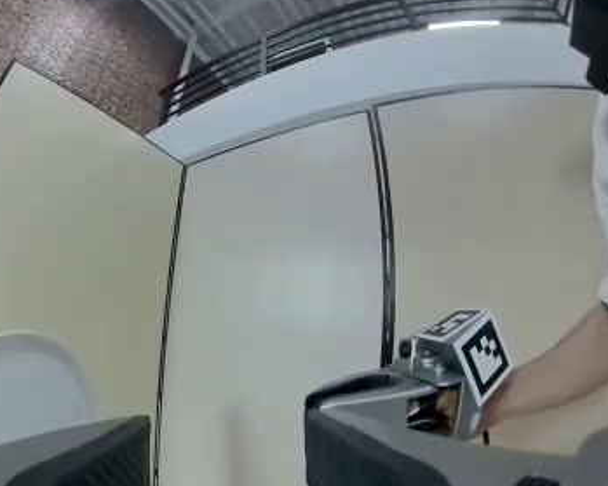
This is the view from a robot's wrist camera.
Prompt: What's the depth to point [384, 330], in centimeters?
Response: About 71.7 cm

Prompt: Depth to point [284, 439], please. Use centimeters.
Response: About 69.2 cm

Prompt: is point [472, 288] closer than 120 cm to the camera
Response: Yep

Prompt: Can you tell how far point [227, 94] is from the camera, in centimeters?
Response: About 221.0 cm

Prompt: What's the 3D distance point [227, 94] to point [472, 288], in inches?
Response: About 93.6 in

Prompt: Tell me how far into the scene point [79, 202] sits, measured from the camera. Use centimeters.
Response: About 67.7 cm

